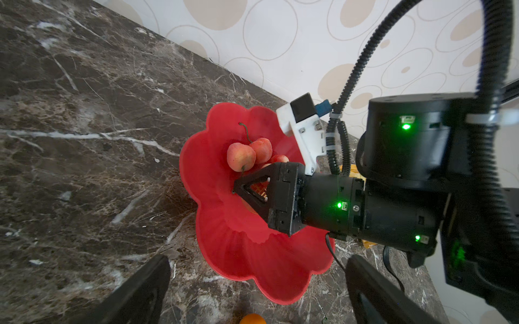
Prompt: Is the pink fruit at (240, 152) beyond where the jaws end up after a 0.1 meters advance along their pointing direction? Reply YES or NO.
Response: YES.

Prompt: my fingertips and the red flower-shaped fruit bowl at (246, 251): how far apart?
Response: ~13.8 centimeters.

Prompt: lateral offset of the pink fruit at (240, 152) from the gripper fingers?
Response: 2.2 centimeters to the left.

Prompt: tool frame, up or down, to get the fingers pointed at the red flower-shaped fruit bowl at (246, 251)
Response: Down.

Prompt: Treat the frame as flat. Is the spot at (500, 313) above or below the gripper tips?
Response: Below.

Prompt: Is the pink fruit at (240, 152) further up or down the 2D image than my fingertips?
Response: Up.

